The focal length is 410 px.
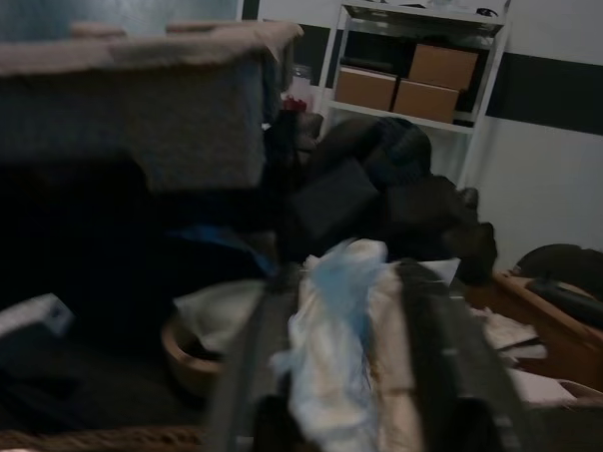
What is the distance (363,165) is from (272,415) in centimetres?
15.3

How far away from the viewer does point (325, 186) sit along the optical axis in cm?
19.6

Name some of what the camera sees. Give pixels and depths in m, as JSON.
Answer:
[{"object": "crumpled white paper wad", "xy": [335, 351], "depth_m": 0.074}]

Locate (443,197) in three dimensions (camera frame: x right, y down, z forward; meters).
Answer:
(0.068, -0.014, 0.193)

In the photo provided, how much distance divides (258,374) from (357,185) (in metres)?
0.138

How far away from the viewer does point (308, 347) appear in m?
0.073

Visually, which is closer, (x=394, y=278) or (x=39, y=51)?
(x=394, y=278)

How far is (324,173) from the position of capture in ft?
0.670

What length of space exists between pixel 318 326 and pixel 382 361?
0.046 ft

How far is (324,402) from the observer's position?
0.223 feet

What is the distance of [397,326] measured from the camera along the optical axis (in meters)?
0.081

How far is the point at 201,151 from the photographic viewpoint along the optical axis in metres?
0.186

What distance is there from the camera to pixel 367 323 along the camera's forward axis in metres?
0.084

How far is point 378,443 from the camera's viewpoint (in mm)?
68

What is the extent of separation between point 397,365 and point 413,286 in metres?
0.016

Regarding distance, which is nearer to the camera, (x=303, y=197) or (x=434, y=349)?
(x=434, y=349)

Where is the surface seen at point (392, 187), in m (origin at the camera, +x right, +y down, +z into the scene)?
(0.044, -0.019, 0.194)
